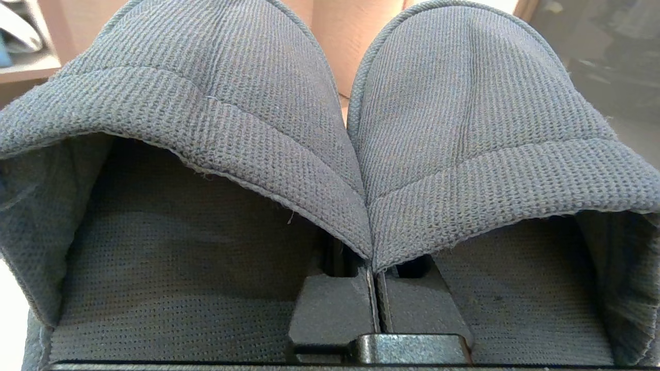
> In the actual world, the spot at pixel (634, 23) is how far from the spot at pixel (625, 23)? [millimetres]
The Euclidean distance from the spot at pixel (634, 23) to the spot at pixel (625, 23) measures 21 mm.
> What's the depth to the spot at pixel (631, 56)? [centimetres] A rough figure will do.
Looking through the camera, the spot at pixel (631, 56) is about 102 cm away.
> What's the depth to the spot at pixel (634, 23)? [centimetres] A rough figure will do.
The spot at pixel (634, 23) sits 99 cm from the camera.
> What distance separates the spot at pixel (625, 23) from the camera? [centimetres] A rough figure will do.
The range from the camera to the spot at pixel (625, 23) is 100 cm.
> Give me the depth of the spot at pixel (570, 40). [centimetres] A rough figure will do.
The spot at pixel (570, 40) has a depth from the camera of 110 cm.
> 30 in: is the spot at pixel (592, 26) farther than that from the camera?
yes
